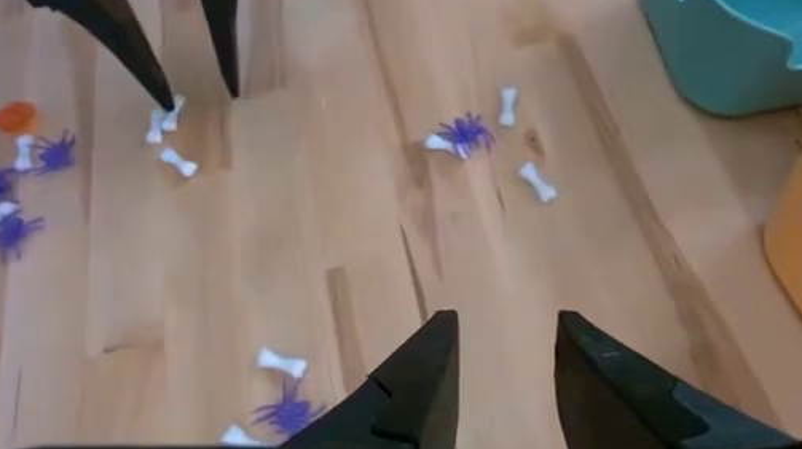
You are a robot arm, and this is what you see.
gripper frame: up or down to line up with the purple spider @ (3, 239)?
To aim directly at the purple spider @ (3, 239), the end effector must shift, in its own frame, down.
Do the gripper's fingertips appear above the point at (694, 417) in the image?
Yes.
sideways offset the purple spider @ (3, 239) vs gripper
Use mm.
The left/right displacement of the purple spider @ (3, 239) relative to the tool tip is 277 mm to the left.
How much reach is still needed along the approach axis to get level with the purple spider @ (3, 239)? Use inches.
Along where the gripper points, the separation between its tips and the purple spider @ (3, 239) is 7.2 in.
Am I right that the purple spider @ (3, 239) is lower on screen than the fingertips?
No.
